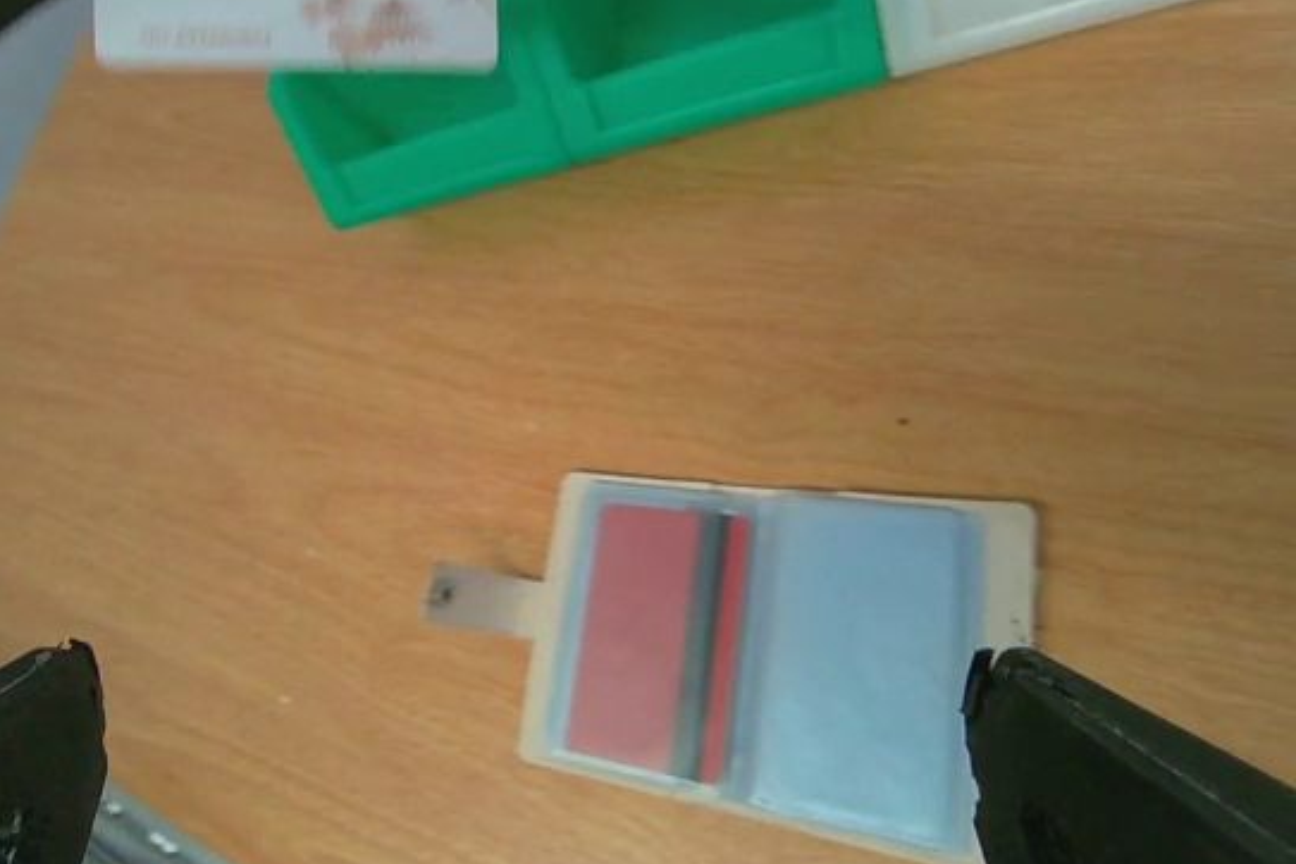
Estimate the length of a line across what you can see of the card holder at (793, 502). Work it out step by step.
Real span ~ 10.1 cm
Opposite edges: (691, 799), (757, 489)
Apparent span = sqrt((757 - 691)**2 + (799 - 489)**2) = 317 px
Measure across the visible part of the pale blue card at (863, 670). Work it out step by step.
Real span ~ 9.6 cm
Opposite edges: (849, 829), (879, 503)
Apparent span = sqrt((879 - 849)**2 + (829 - 503)**2) = 327 px
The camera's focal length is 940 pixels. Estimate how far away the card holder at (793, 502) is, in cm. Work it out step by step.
Distance from the camera = focal length * real span / apparent span = 940 * 10.1 / 317 = 29.9 cm
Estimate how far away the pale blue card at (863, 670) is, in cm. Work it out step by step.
Distance from the camera = focal length * real span / apparent span = 940 * 9.6 / 327 = 27.6 cm
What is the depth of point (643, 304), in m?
0.370
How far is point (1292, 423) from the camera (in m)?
0.258
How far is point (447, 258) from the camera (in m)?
0.426
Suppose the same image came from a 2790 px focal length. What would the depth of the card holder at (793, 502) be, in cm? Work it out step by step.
Distance from the camera = focal length * real span / apparent span = 2790 * 10.1 / 317 = 88.9 cm
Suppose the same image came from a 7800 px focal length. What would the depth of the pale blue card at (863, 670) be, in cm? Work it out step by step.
Distance from the camera = focal length * real span / apparent span = 7800 * 9.6 / 327 = 229.0 cm
